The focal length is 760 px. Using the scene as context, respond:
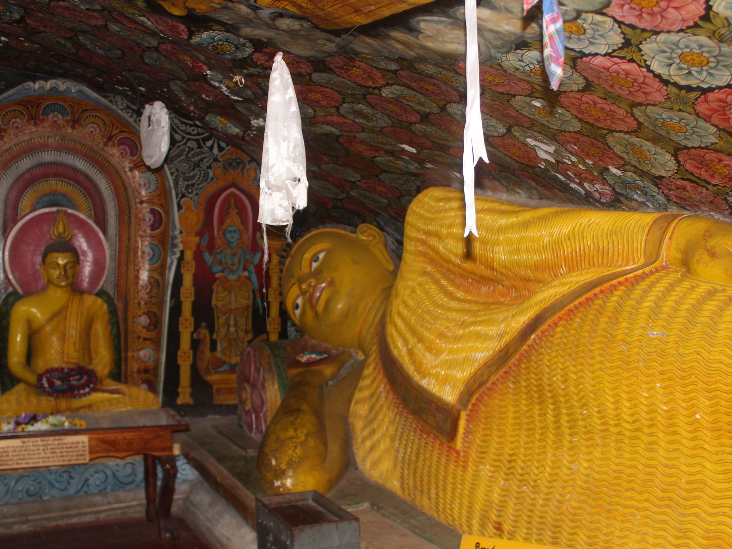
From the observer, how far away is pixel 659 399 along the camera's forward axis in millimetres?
1978

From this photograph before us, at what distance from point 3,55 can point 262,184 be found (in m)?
2.62

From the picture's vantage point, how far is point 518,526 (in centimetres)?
235

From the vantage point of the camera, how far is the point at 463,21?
221 cm

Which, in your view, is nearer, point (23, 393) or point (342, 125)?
point (342, 125)

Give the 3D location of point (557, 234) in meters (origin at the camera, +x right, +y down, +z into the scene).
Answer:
(0.62, -0.13, 2.42)

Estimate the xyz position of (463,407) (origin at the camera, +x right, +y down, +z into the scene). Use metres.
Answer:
(0.33, 0.45, 2.57)

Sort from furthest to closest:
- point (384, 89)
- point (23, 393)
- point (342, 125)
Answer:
1. point (23, 393)
2. point (342, 125)
3. point (384, 89)

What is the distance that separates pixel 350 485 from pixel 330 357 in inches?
32.7

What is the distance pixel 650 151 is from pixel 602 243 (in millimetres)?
349

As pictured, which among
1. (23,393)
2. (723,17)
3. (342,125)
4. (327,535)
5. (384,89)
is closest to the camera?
(723,17)

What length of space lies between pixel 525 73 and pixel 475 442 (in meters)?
1.21

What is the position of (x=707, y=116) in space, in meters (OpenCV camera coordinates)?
(0.91, -0.42, 2.02)

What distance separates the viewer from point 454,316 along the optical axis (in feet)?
9.31

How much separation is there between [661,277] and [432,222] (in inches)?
45.0

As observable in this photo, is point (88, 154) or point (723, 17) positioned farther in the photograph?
point (88, 154)

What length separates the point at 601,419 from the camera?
2120 millimetres

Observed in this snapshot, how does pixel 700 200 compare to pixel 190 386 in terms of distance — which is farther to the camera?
pixel 190 386

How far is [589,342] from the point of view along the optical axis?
2.17 metres

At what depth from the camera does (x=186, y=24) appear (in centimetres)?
297

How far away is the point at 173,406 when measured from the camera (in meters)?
5.04

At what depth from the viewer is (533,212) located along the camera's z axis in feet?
8.48

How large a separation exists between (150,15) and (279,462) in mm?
1887
